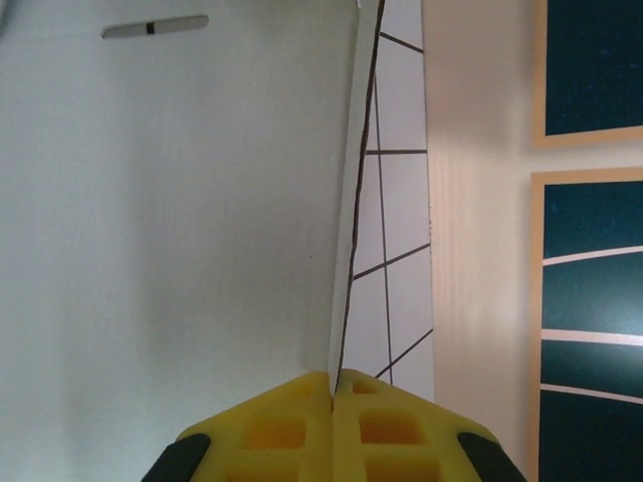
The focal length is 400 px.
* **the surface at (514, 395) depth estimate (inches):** 16.1
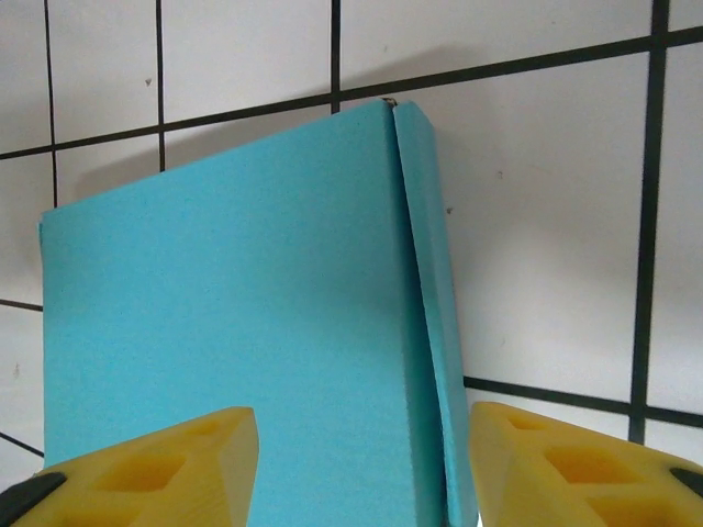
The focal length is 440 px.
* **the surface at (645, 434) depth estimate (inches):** 4.7
